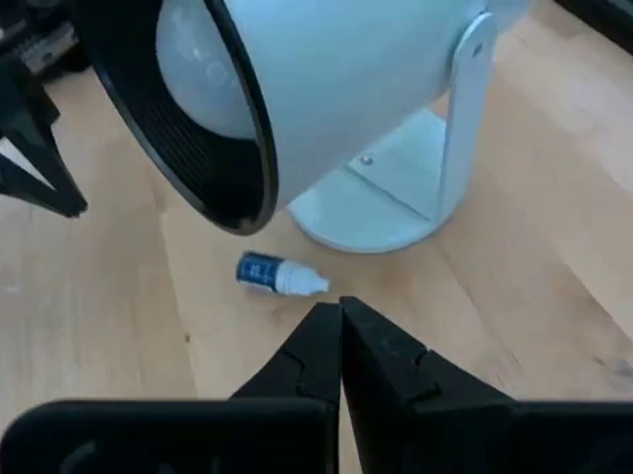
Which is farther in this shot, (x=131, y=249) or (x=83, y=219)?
(x=83, y=219)

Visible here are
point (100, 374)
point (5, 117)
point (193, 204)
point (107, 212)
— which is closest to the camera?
point (193, 204)

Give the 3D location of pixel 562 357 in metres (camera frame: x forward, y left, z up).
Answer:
(0.188, -0.106, -0.052)

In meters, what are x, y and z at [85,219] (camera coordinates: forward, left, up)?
(0.294, 0.164, 0.013)

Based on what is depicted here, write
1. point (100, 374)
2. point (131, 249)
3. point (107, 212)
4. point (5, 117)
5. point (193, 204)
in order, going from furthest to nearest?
point (107, 212), point (131, 249), point (100, 374), point (5, 117), point (193, 204)

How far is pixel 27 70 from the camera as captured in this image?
20.9cm

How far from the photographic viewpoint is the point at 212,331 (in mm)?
230

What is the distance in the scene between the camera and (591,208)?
220 millimetres

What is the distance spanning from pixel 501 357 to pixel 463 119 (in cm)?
10.6

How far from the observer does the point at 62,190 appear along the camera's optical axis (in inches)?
8.19

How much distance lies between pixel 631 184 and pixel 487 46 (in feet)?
0.433

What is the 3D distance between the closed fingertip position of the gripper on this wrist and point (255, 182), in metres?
0.070

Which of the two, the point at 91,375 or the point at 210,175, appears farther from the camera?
the point at 91,375

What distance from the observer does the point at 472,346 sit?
0.650ft

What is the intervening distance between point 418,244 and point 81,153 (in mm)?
273

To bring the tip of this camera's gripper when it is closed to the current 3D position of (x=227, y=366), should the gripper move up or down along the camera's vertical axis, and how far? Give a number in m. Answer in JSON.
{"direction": "down", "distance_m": 0.048}

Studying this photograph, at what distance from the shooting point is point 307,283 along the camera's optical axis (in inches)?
8.61

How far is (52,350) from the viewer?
0.245 meters

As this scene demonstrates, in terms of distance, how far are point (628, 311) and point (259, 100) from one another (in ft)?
0.613

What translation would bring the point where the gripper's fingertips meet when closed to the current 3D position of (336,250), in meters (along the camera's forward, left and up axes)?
(0.128, -0.005, 0.011)

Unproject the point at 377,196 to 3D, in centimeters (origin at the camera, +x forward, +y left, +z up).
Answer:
(23.6, -3.3, 2.2)

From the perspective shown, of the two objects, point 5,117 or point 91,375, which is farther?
point 91,375

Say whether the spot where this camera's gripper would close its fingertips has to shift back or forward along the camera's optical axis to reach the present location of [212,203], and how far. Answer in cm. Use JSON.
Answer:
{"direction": "forward", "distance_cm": 5.4}

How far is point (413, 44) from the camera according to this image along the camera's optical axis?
12.4 centimetres

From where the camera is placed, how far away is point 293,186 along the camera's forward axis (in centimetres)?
12.9

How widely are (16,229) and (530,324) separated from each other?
33.9 cm

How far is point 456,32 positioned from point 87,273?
0.821 ft
